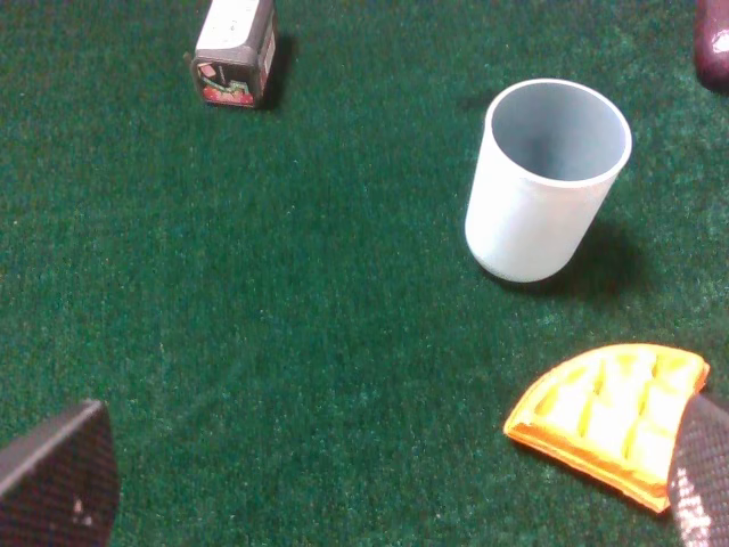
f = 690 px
Need to know: does aligning with the white label @ (x=229, y=22) require a leftward move of the jaws? -> Yes
